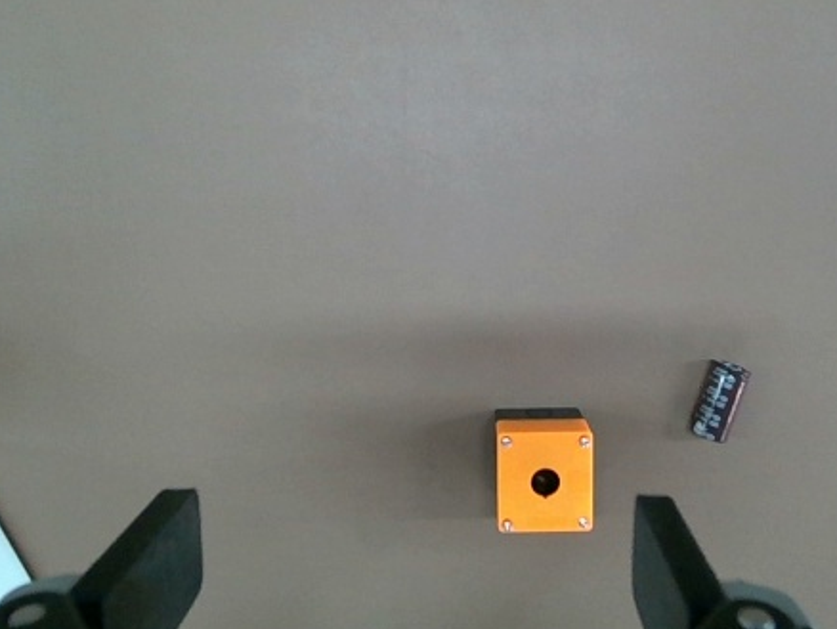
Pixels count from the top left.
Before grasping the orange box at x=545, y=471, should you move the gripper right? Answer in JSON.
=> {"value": true}
